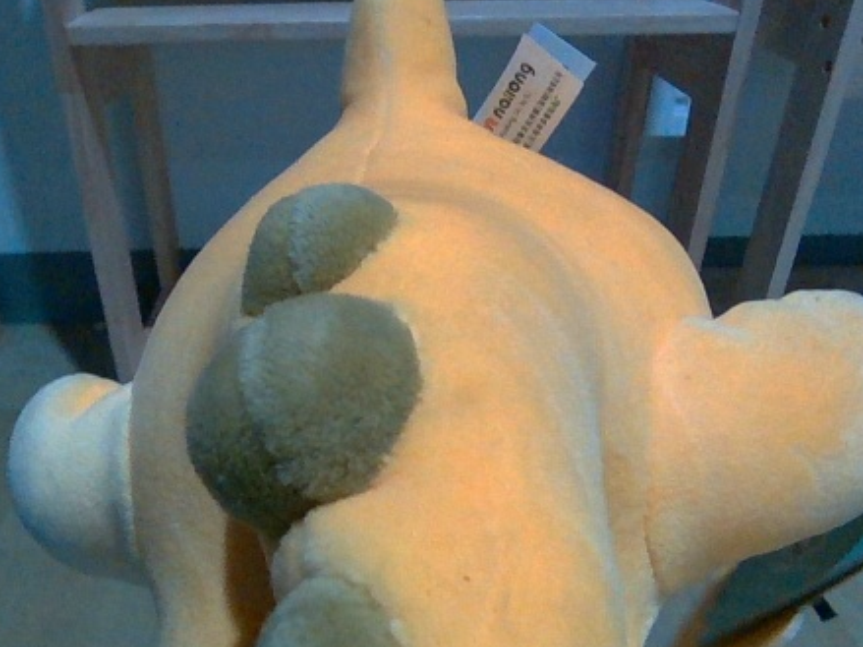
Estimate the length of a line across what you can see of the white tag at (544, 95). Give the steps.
Physical span ≈ 2.0 cm
Endpoints: (503, 70), (567, 109)
Span in pixels = √((567 - 503)² + (109 - 70)²) = 75 px
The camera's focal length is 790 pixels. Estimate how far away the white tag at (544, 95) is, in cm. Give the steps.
Depth = focal length · physical span / span in pixels = 790 · 2.0 / 75 = 21.1 cm
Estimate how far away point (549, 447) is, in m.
0.077
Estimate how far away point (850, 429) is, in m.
0.126
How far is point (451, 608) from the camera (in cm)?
6.5
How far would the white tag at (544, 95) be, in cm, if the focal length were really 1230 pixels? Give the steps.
Depth = focal length · physical span / span in pixels = 1230 · 2.0 / 75 = 32.8 cm
